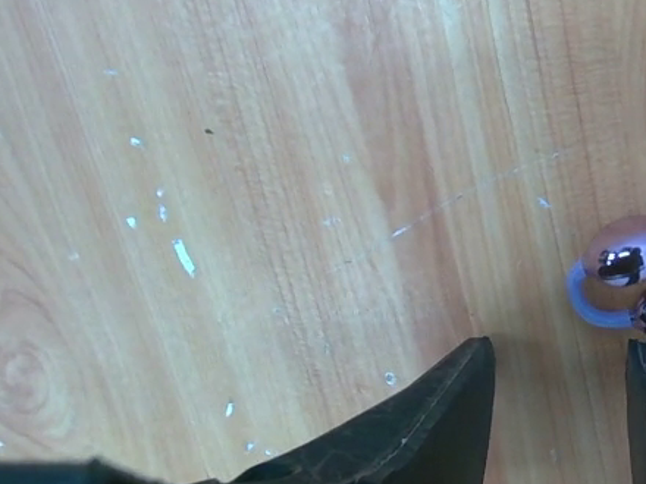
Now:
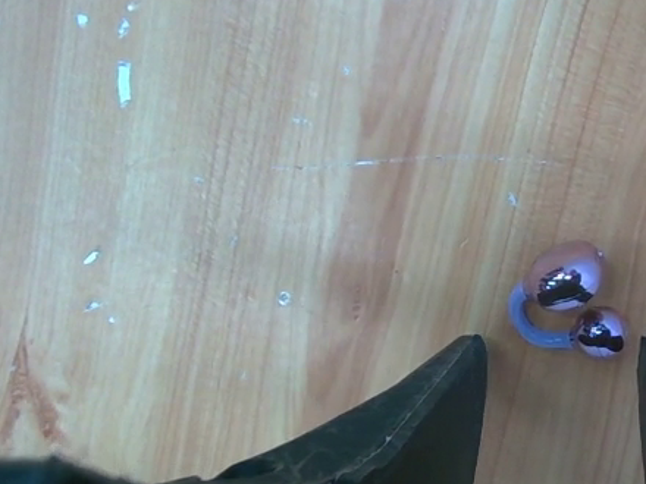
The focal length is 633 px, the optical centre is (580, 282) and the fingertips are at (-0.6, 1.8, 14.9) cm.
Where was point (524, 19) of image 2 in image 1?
[476, 31]
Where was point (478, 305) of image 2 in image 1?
[557, 315]
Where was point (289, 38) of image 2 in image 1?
[288, 155]
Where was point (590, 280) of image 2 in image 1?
out of view
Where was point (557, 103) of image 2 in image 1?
[542, 93]
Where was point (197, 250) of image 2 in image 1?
[303, 368]
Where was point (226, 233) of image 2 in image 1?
[319, 344]
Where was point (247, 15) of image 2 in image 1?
[246, 152]
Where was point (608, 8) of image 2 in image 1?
out of view
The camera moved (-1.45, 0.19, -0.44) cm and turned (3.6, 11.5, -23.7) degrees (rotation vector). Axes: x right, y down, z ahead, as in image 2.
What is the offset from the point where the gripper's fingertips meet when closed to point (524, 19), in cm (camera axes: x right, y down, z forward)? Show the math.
In image 1: (476, 31)
Lens distortion: small
With the camera's turn undone = (476, 31) rotated by (-3.6, -11.5, 23.7) degrees = (453, 20)
Shift in x = 453 − 524 = -71 px
Pixels from centre = 453 − 580 = -127 px
Depth = (focal length × move right − pixels from centre × move ahead) / shift = (633 × (-1.45) − (-127) × (-0.44)) / (-71) = (-917.85 − 55.88) / (-71) = -973.73 / (-71) = 13.7 cm
Right of the camera = (x − centre x) × depth / focal length = (524 − 580) × 13.7 / 633 = -1.2 cm
Down from the camera = (y − centre y) × depth / focal length = (19 − 282) × 13.7 / 633 = -5.7 cm
From the fingertips = (right, down, depth) − fingertips = (-1.2, -5.7, 13.7) − (-0.6, 1.8, 14.9) = (-0.6, -7.5, -1.2) cm
Between the fingers? no
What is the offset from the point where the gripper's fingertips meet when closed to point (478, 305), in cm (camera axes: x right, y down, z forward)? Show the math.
In image 1: (557, 315)
Lens distortion: small
With the camera's turn undone = (557, 315) rotated by (-3.6, -11.5, 23.7) degrees = (410, 317)
Shift in x = 410 − 478 = -68 px
Pixels from centre = 410 − 580 = -170 px
Depth = (focal length × move right − pixels from centre × move ahead) / shift = (633 × (-1.45) − (-170) × (-0.44)) / (-68) = (-917.85 − 74.8) / (-68) = -992.65 / (-68) = 14.6 cm
Right of the camera = (x − centre x) × depth / focal length = (478 − 580) × 14.6 / 633 = -2.4 cm
Down from the camera = (y − centre y) × depth / focal length = (305 − 282) × 14.6 / 633 = 0.5 cm
From the fingertips = (right, down, depth) − fingertips = (-2.4, 0.5, 14.6) − (-0.6, 1.8, 14.9) = (-1.8, -1.3, -0.3) cm
Between the fingers? maybe
